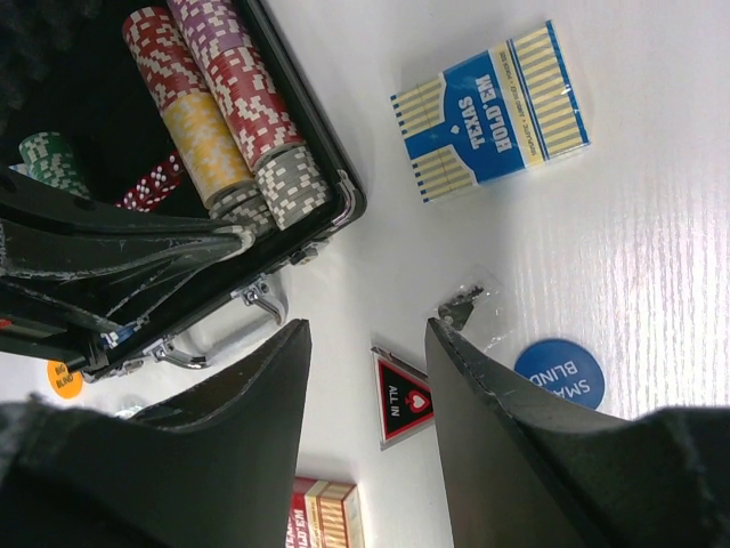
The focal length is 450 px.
Q1. Need depth of point <144, 131> from the camera. [inches] Answer in JSON.
A1. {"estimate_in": 13.7}

Q2. Depth of point <96, 83> from the viewer in inches? Answer in JSON.
A2. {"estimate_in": 13.2}

Q3. Depth comparison between point <115, 182> and point <334, 88>: which is farther? Answer in JSON.
A3. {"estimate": "point <115, 182>"}

Q4. Find the distance between point <149, 335> and the camera. [inches] Answer in JSON.
A4. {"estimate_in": 13.1}

Q5. Quick one: depth of point <489, 510> in inches? Answer in JSON.
A5. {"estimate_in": 2.9}

Q6. How far back from the lens is point <384, 122> in inches? Answer in JSON.
A6. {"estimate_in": 11.0}

